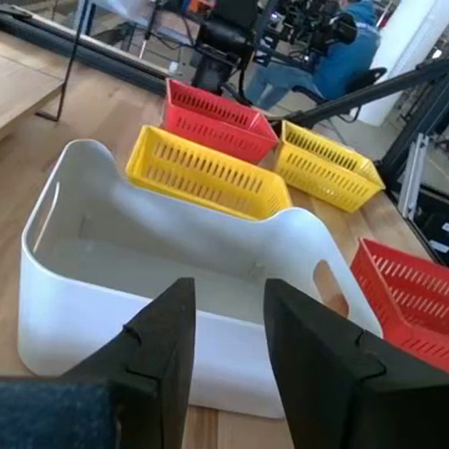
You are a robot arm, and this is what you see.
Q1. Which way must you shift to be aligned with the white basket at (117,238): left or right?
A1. left

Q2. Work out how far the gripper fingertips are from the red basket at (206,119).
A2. 413 mm

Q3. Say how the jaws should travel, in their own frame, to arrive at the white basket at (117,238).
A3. 78 mm to the left, 65 mm down, 211 mm forward

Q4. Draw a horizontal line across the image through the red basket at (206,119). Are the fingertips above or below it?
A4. below

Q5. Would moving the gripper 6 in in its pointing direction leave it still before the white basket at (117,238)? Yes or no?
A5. yes

